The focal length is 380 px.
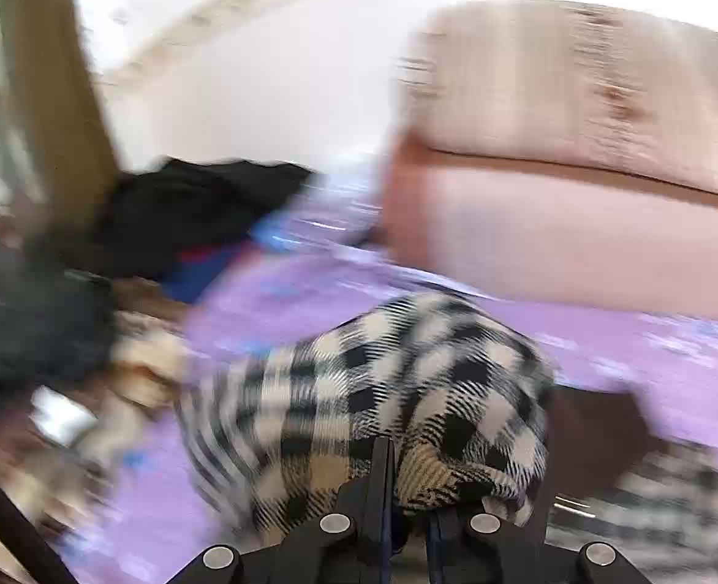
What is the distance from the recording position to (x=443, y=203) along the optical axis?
0.45m

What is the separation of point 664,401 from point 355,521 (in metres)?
0.36

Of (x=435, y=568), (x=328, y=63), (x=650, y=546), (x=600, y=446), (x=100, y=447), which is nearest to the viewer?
(x=435, y=568)

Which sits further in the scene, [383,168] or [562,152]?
[383,168]

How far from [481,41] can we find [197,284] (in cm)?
52.8

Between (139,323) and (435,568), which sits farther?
(139,323)

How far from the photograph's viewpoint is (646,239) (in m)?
0.34

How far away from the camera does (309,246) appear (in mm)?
561

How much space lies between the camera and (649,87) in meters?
0.29

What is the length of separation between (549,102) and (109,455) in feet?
1.96

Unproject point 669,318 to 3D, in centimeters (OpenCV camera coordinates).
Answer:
(38.1, 1.7, 35.0)

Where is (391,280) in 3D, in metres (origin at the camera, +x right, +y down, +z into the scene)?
(0.045, -0.016, 0.520)

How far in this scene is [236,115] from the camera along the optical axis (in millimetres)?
775

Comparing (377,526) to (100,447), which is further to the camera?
(100,447)

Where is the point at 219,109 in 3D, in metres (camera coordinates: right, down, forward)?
(-0.335, -0.439, 0.778)

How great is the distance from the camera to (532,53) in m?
0.35

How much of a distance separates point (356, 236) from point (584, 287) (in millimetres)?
325

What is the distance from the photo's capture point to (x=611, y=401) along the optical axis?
0.919 ft

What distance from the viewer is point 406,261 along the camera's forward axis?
20.23 inches

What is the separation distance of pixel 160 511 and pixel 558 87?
0.61 metres

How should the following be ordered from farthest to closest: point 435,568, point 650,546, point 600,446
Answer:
point 600,446
point 650,546
point 435,568

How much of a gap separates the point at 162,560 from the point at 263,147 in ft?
2.59

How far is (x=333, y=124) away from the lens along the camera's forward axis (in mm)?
712
